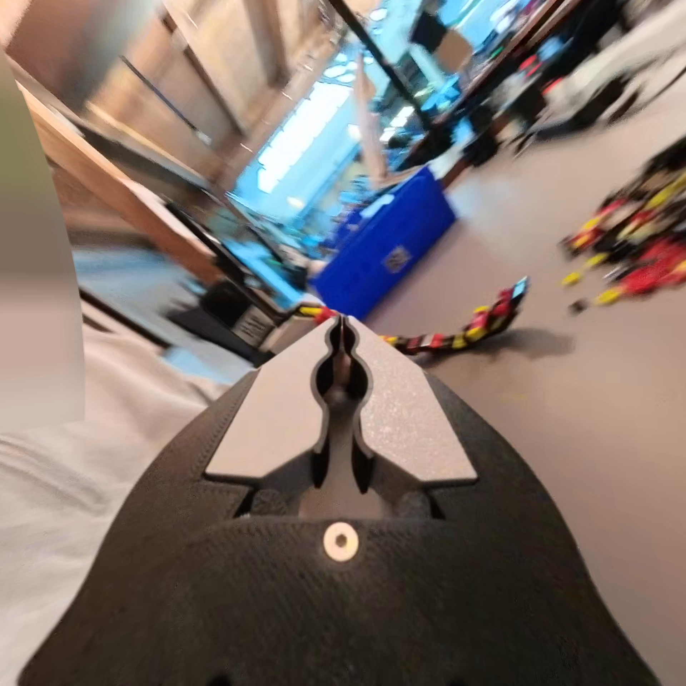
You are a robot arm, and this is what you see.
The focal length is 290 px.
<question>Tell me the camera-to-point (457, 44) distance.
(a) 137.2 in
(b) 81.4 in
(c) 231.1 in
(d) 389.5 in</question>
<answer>(b) 81.4 in</answer>
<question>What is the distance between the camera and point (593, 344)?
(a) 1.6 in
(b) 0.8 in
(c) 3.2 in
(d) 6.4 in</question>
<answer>(d) 6.4 in</answer>
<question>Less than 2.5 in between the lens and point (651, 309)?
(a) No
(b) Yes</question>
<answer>(a) No</answer>
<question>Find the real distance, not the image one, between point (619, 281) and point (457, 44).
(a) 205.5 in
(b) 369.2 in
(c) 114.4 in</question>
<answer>(c) 114.4 in</answer>
